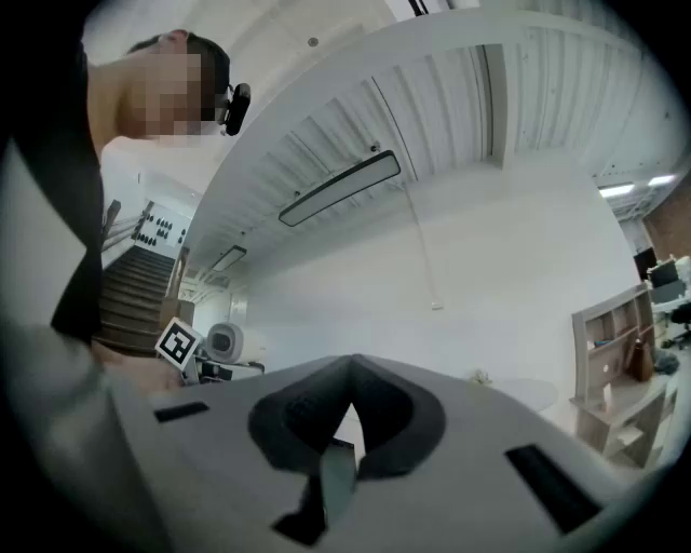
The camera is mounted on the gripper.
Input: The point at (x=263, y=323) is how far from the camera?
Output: 230 centimeters
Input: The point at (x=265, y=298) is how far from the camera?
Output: 245 centimeters
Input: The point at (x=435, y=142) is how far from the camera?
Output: 113 centimeters
